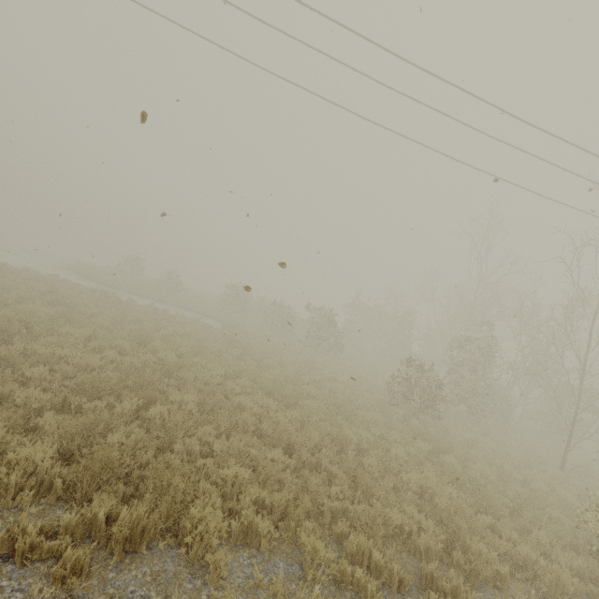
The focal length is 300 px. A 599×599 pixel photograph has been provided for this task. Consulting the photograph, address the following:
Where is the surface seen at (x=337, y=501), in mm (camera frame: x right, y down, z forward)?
(774, 4120, 6117)

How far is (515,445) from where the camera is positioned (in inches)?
535

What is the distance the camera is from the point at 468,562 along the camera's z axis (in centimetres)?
489

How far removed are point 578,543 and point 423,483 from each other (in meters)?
3.98

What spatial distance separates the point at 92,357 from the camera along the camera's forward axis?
321 inches

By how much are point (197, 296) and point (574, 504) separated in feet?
103

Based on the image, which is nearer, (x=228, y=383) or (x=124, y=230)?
(x=228, y=383)

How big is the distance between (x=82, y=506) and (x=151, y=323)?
10796mm

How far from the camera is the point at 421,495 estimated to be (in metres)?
7.50

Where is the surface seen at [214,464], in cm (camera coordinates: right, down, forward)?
(-167, 326, 592)

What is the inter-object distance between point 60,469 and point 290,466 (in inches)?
172

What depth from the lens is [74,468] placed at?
13.5ft

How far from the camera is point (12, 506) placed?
384 centimetres

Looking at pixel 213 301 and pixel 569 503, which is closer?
pixel 569 503

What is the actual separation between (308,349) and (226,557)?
1743cm

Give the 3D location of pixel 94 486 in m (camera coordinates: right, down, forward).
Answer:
(-2.91, 2.64, 4.24)

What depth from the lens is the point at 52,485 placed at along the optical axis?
4.27 m

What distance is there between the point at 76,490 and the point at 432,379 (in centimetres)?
1278

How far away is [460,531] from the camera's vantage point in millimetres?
5668

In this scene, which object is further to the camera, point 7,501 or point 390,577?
point 390,577

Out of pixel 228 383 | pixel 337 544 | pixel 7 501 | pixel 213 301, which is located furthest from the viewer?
pixel 213 301

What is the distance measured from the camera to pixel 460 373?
15.7 m

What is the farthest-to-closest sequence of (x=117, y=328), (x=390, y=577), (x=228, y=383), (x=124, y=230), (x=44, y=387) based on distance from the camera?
1. (x=124, y=230)
2. (x=117, y=328)
3. (x=228, y=383)
4. (x=44, y=387)
5. (x=390, y=577)
